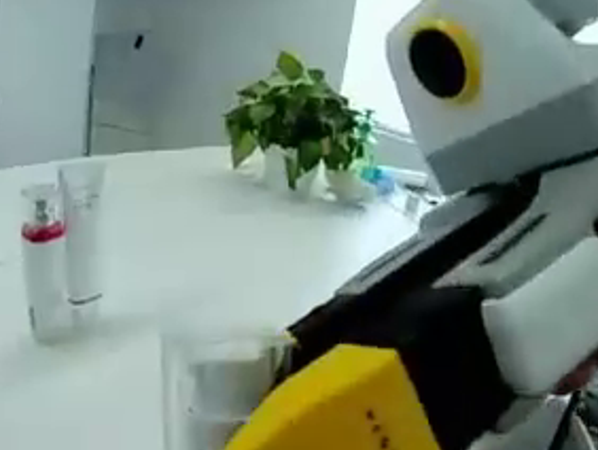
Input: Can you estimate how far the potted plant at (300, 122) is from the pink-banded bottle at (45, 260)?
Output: 76.8 centimeters
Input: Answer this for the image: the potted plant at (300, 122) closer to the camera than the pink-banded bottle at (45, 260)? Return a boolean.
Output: false
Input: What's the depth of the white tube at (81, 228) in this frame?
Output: 41.2 centimeters
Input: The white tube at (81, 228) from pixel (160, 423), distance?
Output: 21.0 centimeters
